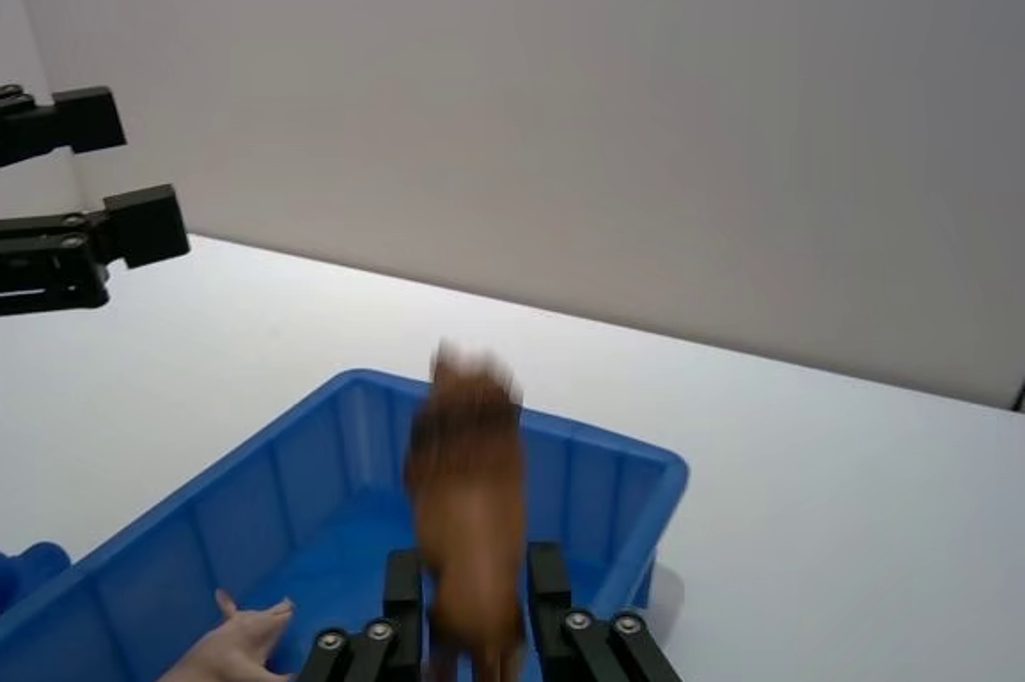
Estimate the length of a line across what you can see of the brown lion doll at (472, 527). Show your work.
Actual size ≈ 2.5 cm
Edge pixels: (415, 527), (524, 527)
Apparent size = 524 − 415 = 109 px
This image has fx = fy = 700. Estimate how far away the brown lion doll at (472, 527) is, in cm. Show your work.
Depth = focal length × actual size ÷ apparent size = 700 × 2.5 ÷ 109 = 16.1 cm
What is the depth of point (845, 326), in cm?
46.2
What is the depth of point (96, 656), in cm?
25.0
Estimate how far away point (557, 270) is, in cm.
54.8
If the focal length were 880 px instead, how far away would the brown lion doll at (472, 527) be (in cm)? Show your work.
Depth = focal length × actual size ÷ apparent size = 880 × 2.5 ÷ 109 = 20.2 cm
